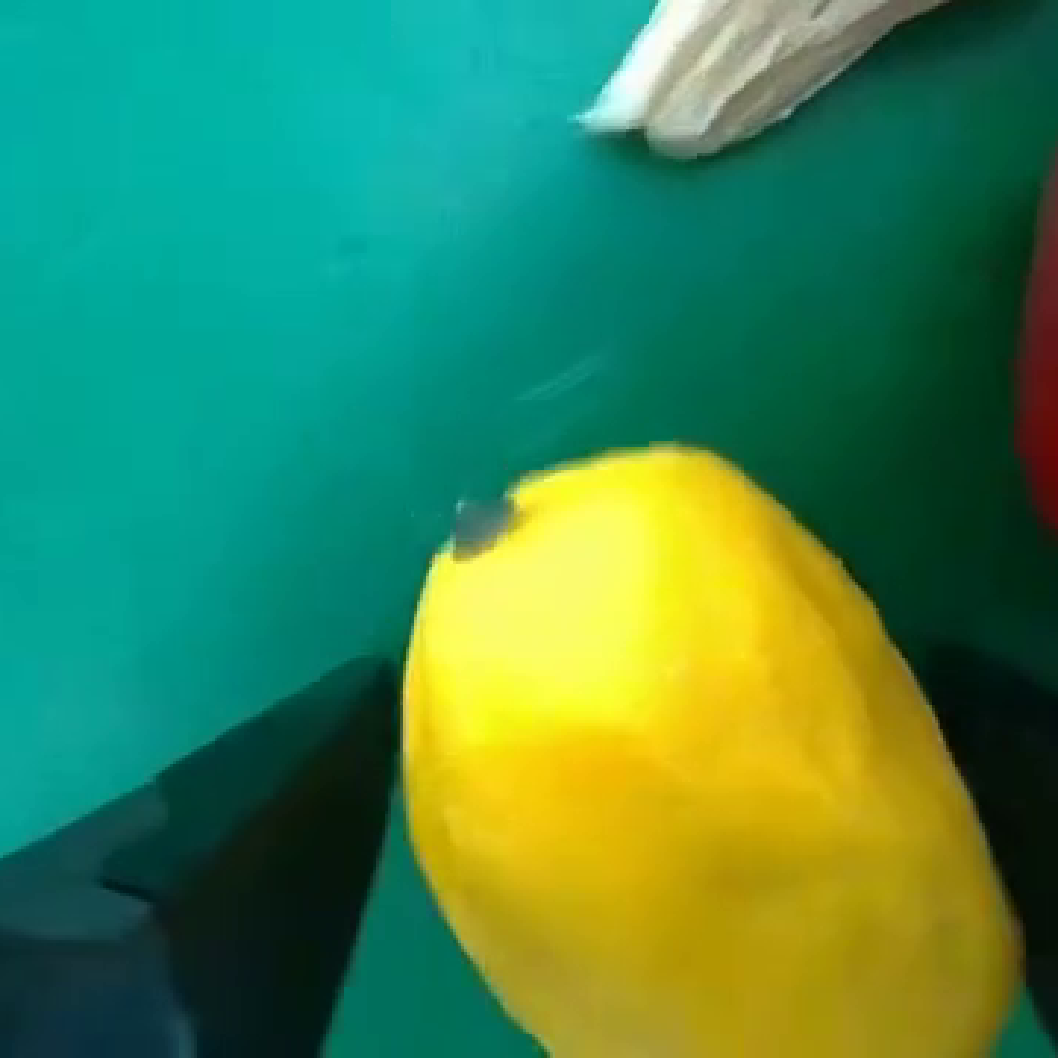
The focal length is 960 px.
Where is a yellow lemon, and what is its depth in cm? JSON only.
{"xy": [703, 841], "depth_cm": 7.8}
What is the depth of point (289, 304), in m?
0.11
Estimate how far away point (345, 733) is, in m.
0.09
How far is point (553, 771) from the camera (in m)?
0.08
